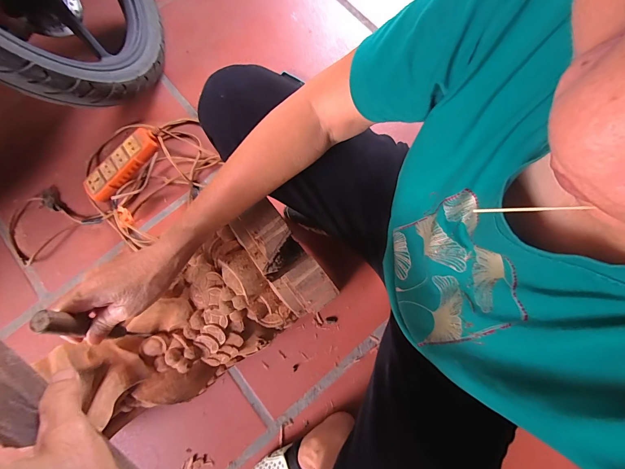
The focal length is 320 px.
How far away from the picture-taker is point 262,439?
2.068 ft

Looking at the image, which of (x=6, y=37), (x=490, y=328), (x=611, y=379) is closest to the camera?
(x=611, y=379)

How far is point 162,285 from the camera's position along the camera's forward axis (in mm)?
334

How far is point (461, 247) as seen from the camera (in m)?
0.28

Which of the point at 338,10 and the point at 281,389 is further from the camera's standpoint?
the point at 338,10

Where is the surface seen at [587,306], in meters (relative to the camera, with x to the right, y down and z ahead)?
(0.147, 0.039, 0.171)

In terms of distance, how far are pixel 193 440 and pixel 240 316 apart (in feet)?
1.26

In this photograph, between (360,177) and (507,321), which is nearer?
(507,321)

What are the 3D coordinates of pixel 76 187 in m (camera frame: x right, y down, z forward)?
(-0.554, -0.111, 0.748)

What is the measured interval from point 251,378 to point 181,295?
11.61 inches

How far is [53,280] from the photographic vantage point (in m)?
0.71

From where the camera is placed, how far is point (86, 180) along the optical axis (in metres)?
0.71

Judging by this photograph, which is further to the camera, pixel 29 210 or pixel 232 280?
pixel 29 210

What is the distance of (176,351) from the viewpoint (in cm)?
43.8

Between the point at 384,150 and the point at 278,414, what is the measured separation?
1.779ft

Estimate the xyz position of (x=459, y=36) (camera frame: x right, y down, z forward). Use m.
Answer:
(0.095, -0.129, 0.207)

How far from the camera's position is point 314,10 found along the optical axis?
87.6 cm

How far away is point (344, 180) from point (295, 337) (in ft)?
1.25

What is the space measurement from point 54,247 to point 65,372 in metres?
0.63

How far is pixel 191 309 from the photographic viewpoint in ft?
1.45

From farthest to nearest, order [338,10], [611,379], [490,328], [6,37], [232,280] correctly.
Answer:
[338,10] > [6,37] > [232,280] > [490,328] > [611,379]

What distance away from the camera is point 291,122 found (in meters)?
0.32

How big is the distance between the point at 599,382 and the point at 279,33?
0.95 metres
